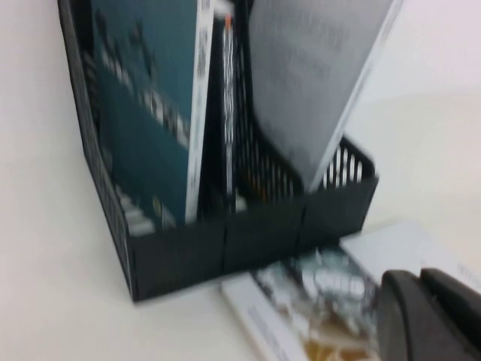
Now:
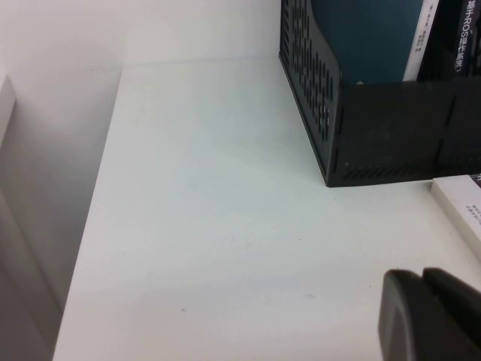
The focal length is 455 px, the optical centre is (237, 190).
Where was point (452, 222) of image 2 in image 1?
[239, 320]
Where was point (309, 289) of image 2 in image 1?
out of view
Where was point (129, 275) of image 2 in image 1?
out of view
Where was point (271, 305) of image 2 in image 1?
out of view
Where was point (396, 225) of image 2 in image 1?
[193, 334]
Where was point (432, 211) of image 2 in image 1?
[224, 312]
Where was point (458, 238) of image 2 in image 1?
[244, 335]
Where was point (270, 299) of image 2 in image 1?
out of view
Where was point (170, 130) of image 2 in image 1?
out of view
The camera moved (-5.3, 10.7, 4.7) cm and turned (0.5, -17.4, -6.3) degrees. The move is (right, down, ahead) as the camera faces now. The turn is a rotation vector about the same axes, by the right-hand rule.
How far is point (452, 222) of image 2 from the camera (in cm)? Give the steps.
Match in image 1: (239, 320)
Lens distortion: small
Corrected for the turn = (239, 320) rotated by (-0.5, 17.4, 6.3) degrees = (366, 337)
Parallax in y = 337 - 222 = 115 px
Pixels from centre = 337 - 190 = 147 px
Depth = (focal length · move down - pixels from centre · move ahead) / parallax = (455 · 10.7 - 147 · 4.7) / 115 = (4868.5 - 690.9) / 115 = 4177.6 / 115 = 36.3 cm
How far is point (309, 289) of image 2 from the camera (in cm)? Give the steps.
Match in image 1: out of view, so can't triangulate
Depth ≈ 29.8 cm
